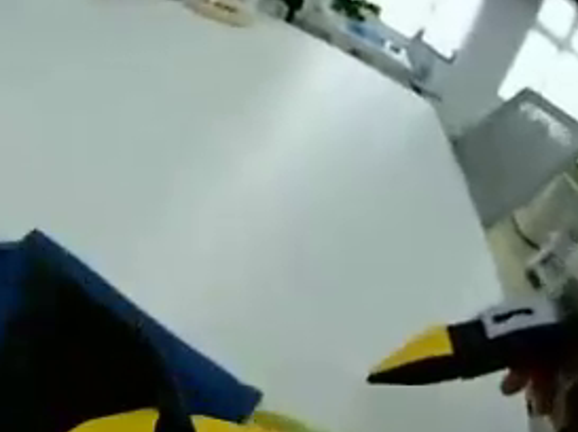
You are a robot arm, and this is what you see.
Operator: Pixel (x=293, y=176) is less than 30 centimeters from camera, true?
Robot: No
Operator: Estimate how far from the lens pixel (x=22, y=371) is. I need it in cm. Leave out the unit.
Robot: 15.6
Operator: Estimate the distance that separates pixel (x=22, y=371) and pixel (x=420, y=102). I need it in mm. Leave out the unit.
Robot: 1515
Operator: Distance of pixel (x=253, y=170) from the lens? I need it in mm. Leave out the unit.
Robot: 433
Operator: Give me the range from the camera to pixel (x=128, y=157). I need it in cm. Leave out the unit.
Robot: 34.4
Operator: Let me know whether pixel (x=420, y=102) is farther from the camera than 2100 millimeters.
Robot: No
